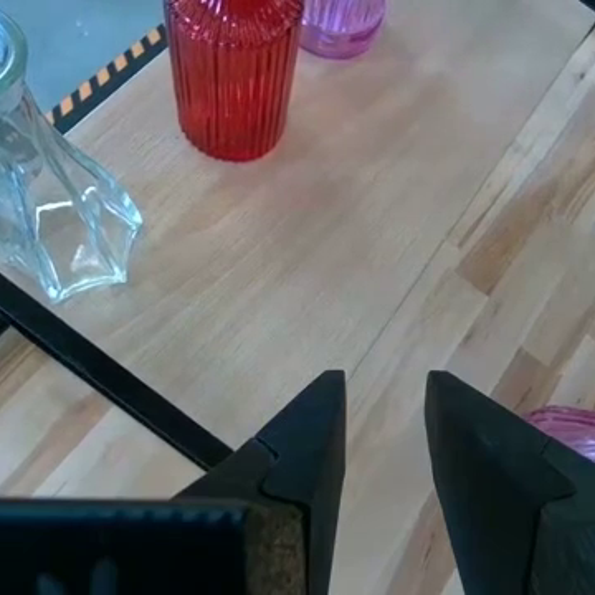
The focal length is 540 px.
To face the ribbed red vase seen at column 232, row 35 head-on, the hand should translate 0.058 metres left and 0.085 metres up.
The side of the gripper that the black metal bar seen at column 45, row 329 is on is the left.
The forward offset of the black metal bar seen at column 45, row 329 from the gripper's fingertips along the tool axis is 0.105 metres.
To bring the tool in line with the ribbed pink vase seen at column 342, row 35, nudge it left.
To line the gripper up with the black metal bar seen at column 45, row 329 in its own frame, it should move 0.133 metres left and 0.030 metres down.
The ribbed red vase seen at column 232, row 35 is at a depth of 0.226 metres.
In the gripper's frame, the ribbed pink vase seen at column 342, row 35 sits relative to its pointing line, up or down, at 0.096 metres up.
